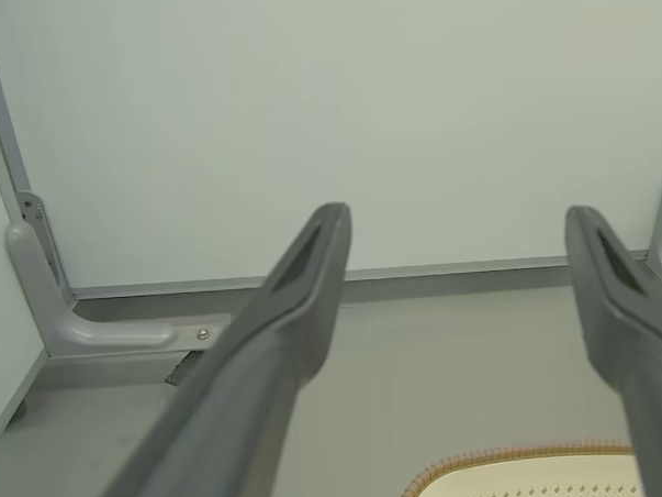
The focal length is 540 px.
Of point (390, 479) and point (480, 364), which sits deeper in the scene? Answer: Point (480, 364), I'd say.
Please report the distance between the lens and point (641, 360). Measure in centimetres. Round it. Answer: Approximately 7 cm.
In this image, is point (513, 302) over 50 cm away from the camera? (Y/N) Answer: Y
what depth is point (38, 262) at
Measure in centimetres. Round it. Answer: Estimated at 71 cm.
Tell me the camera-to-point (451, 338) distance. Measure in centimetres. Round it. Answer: That's 84 cm.
